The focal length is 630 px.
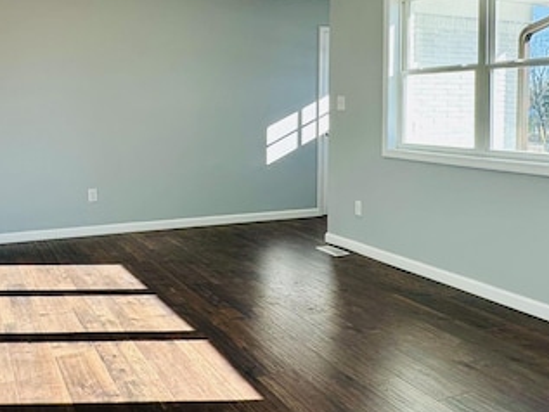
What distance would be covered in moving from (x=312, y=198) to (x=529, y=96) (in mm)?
3435

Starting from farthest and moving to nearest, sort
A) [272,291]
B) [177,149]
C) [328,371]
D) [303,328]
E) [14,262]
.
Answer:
[177,149]
[14,262]
[272,291]
[303,328]
[328,371]

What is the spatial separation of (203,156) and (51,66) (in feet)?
5.36

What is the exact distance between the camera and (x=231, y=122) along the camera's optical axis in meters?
6.34

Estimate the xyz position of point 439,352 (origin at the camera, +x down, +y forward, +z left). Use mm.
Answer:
(700, 3154, -802)

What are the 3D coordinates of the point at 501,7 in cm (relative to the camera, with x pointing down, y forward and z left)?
(-125, 382, -143)

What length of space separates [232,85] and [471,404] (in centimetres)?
434

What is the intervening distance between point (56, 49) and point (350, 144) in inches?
107

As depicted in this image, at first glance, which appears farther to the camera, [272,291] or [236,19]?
[236,19]

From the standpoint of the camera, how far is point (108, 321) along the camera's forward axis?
144 inches

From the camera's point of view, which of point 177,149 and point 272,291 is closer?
point 272,291

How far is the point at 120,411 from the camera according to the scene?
103 inches

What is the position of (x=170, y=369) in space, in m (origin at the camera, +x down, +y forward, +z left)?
(0.73, 3.01, 0.47)

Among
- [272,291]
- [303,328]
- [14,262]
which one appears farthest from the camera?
[14,262]

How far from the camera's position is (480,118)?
402 cm

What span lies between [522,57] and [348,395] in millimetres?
2281

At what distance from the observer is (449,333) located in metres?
3.40

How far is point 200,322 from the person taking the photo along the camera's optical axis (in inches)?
142

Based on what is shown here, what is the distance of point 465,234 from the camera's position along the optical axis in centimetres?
411

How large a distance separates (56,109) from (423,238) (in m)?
3.36

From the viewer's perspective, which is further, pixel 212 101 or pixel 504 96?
pixel 212 101

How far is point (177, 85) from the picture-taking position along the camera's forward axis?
19.9 feet

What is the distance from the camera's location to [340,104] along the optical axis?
530 centimetres
